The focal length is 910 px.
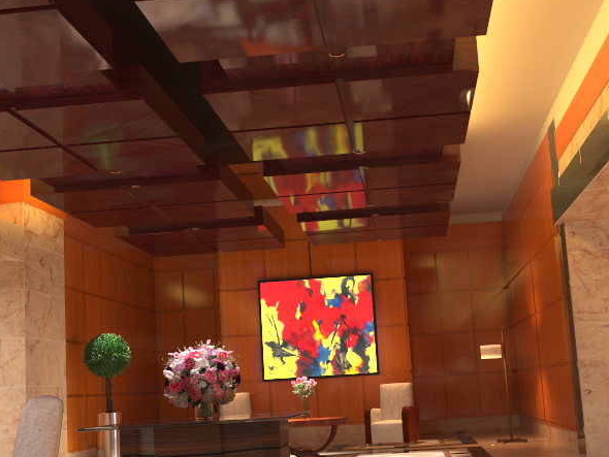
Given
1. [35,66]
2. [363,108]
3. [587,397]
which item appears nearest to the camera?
[35,66]

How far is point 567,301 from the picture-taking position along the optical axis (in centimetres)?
1091

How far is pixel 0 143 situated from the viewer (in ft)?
27.3

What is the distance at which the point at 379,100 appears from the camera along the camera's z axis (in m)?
7.64

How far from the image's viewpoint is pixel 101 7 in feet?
25.3

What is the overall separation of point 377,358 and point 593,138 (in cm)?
771

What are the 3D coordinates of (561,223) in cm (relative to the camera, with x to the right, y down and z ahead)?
(309, -6, 1091)

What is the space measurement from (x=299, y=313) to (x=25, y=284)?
5.43 metres

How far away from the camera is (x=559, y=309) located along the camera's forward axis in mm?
11250

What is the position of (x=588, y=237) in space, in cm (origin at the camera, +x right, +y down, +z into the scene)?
(337, 11, 1072)

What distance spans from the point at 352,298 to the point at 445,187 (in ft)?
16.0

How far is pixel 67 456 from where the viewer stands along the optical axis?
1236 cm

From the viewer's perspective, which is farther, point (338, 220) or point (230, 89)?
point (338, 220)

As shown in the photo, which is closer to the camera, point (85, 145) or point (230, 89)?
point (230, 89)

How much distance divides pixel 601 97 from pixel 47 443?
658 cm

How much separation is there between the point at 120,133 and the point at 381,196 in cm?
419

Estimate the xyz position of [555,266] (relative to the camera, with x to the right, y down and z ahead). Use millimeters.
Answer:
(3148, 478, 11342)

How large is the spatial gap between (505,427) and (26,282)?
970 cm

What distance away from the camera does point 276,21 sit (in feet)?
19.4

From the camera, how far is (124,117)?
7.74 metres

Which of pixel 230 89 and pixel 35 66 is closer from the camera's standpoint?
pixel 35 66

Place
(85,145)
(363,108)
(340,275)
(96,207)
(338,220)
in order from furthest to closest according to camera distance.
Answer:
(340,275) → (338,220) → (96,207) → (85,145) → (363,108)

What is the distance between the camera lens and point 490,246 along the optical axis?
1774cm
